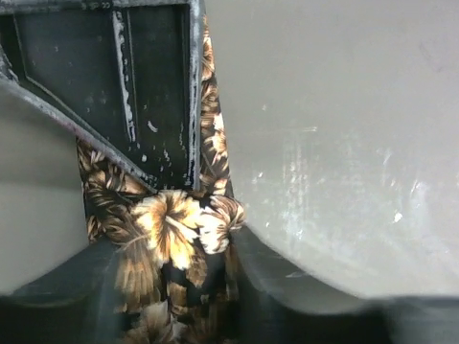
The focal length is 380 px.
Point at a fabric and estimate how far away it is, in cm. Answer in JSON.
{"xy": [177, 270], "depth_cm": 11.6}
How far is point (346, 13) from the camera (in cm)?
18.8
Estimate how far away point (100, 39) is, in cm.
11.0
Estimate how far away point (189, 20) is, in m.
0.108
